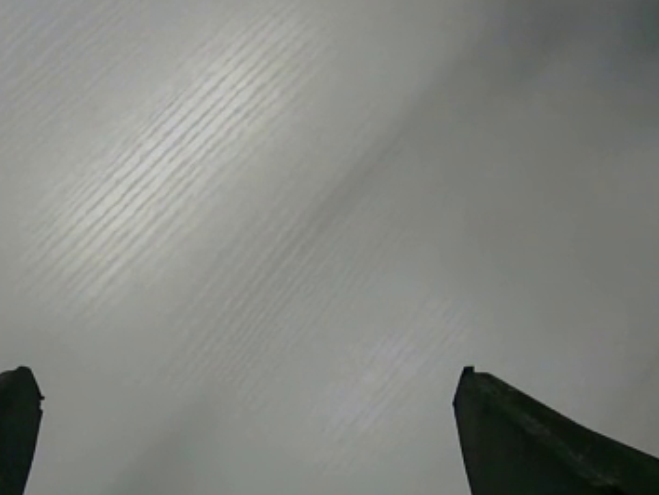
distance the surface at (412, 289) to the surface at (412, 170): 60 mm.
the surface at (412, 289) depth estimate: 371 mm.
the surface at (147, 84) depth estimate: 329 mm.
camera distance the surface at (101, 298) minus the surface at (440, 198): -71 mm.
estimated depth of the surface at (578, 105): 422 mm.
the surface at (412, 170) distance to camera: 377 mm.
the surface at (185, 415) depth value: 320 mm.
